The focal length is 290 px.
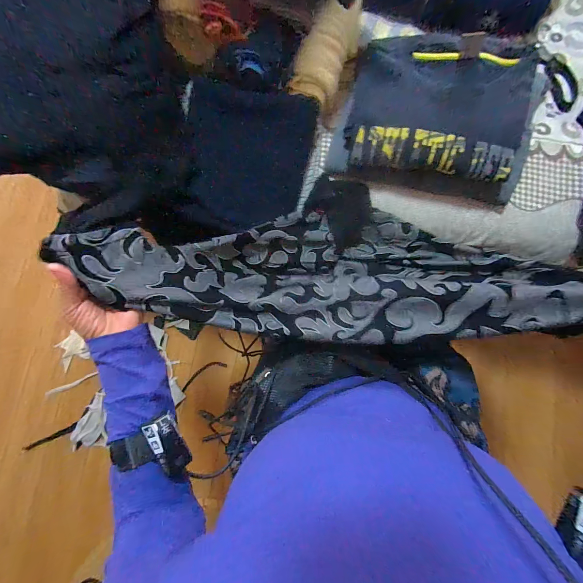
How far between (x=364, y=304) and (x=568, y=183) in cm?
41.3

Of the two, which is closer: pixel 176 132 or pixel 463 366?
pixel 176 132

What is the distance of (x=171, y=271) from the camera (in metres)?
0.40

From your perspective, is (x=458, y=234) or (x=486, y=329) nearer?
(x=486, y=329)

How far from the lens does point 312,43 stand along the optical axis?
1.566 feet

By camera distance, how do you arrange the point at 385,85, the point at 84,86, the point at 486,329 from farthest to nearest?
the point at 385,85
the point at 486,329
the point at 84,86

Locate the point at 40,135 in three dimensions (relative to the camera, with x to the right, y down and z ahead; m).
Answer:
(-0.256, -0.159, 0.300)

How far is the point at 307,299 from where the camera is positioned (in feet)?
1.41

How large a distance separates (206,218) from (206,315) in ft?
0.50

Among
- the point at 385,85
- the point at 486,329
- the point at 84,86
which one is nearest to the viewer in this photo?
the point at 84,86

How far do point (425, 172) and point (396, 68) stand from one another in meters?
0.17

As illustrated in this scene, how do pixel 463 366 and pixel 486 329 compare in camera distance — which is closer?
pixel 486 329

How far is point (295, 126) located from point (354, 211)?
17.5cm

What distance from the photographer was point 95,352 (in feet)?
1.14

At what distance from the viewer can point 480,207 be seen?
19.57 inches

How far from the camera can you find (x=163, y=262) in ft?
1.28

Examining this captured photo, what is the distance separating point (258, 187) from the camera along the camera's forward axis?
0.48 m

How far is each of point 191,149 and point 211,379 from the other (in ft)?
2.48

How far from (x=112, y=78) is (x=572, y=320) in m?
0.64

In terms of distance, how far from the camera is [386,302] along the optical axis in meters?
0.43

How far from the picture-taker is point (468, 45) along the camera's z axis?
1.462ft

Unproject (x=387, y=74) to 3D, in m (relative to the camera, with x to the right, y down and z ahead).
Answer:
(0.155, -0.351, 0.477)

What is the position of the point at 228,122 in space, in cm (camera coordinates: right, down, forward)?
(-9.7, -26.2, 45.5)
